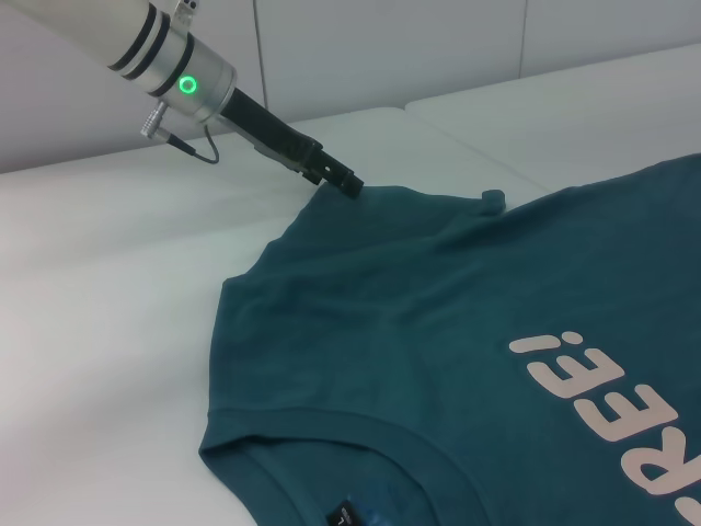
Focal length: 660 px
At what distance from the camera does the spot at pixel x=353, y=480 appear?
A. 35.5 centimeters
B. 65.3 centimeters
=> A.
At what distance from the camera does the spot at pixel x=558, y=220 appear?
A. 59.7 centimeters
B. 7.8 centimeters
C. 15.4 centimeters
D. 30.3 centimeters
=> A.
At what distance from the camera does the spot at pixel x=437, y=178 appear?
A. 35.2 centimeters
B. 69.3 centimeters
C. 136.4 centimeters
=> B.
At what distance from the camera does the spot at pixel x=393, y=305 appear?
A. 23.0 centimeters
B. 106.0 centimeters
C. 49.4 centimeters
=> C.
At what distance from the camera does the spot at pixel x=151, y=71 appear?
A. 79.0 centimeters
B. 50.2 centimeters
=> B.
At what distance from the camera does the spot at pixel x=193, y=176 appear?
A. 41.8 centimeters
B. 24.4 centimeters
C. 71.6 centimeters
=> C.
